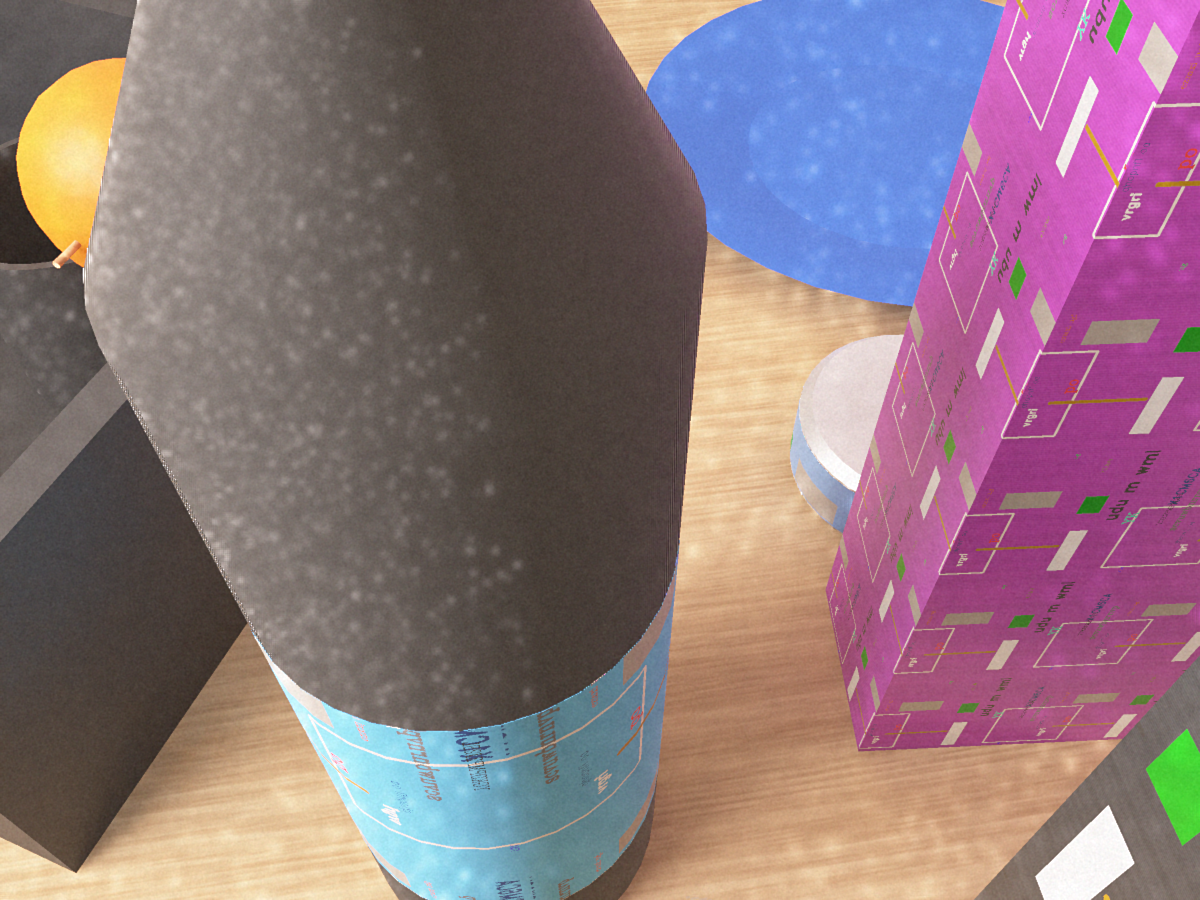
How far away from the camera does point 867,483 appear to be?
322mm

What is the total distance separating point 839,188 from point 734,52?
111 mm

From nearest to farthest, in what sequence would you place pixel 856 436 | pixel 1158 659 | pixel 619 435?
pixel 619 435
pixel 1158 659
pixel 856 436

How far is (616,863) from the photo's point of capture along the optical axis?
290mm

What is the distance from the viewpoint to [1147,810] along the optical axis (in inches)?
7.92

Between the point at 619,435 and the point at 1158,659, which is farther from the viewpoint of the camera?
the point at 1158,659

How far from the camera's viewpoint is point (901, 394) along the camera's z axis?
0.286 metres

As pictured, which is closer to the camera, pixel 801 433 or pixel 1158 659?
pixel 1158 659

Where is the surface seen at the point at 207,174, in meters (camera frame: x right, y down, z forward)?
(-0.043, -0.030, 0.117)

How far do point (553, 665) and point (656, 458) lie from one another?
1.70 inches

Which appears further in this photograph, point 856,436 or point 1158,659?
point 856,436

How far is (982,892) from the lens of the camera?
0.933 ft

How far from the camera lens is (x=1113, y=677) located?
0.311 meters

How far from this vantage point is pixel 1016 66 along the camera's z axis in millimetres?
206

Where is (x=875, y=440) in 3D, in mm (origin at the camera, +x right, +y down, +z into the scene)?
(80, -3, 312)

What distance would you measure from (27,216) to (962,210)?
0.372 m

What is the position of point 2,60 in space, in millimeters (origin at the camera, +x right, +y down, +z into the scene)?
(-247, -161, 446)

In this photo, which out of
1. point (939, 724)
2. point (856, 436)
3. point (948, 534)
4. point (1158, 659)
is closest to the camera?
point (948, 534)

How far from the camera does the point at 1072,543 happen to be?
0.829 feet

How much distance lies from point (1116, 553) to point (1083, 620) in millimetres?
33

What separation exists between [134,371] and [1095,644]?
25.9cm

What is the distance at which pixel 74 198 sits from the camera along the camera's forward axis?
0.321 meters

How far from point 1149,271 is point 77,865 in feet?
1.074
